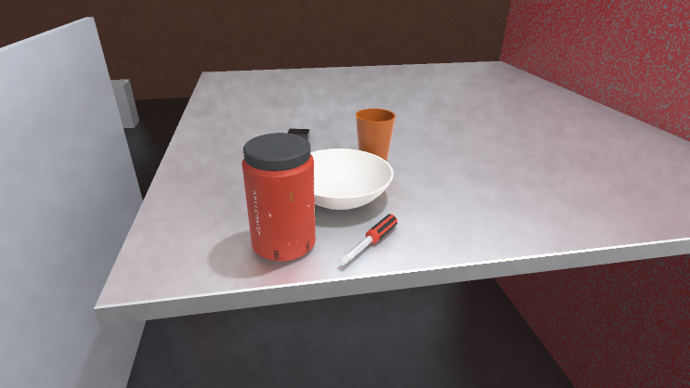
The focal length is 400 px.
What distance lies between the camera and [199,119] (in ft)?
3.04

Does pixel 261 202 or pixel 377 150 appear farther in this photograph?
pixel 377 150

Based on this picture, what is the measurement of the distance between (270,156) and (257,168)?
2.0 centimetres

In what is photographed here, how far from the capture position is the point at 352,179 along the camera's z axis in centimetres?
67.3

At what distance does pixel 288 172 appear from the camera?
1.444 ft

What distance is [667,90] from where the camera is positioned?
886 mm

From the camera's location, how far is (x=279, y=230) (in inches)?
18.59

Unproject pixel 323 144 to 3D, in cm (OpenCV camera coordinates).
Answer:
(-4.4, -10.1, 81.3)

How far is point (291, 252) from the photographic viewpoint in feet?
1.61

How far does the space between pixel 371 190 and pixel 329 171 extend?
0.286ft

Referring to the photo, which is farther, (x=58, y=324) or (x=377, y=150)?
(x=58, y=324)

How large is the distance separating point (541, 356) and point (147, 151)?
2492 millimetres

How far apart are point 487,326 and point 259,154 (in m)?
1.29

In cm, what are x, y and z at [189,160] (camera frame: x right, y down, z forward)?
(-28.9, -6.3, 74.2)

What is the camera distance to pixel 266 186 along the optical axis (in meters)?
0.44

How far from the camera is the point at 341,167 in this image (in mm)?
683

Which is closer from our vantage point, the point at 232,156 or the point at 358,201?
the point at 358,201
